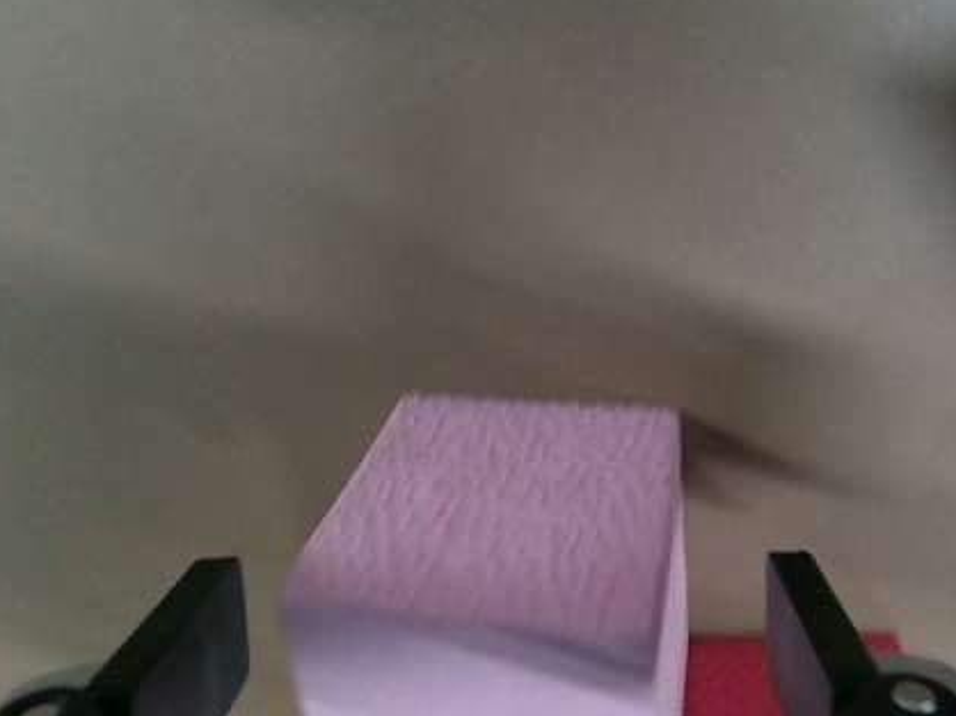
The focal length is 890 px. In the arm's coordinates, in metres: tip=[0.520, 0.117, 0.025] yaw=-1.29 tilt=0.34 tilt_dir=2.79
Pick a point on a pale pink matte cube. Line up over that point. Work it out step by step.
Pale pink matte cube: pixel (492, 632)
Going straight down, the gripper lands at: (507, 568)
Offset right in the picture ~ 0.008 m
Offset up in the picture ~ 0.020 m (measured parallel to the ground, though from here the point appears below the landing spot)
Picture right, in the arm's axes = (cos(yaw), sin(yaw)) = (cos(-1.29), sin(-1.29)) = (0.277, -0.961)
Picture up, in the arm's axes = (-sin(yaw), cos(yaw)) = (0.961, 0.277)
Move = offset right * picture right + offset up * picture up = 0.008 * (0.277, -0.961) + 0.020 * (0.961, 0.277) = (0.021, -0.002) m
Target = tip + move = (0.520, 0.117) + (0.021, -0.002) = (0.541, 0.115) m
Distance to move = sqrt(0.021**2 + (-0.002)**2) = 0.021 m
Lined up before the move (within 0.02 m)? 0.021 >= 0.02, so no
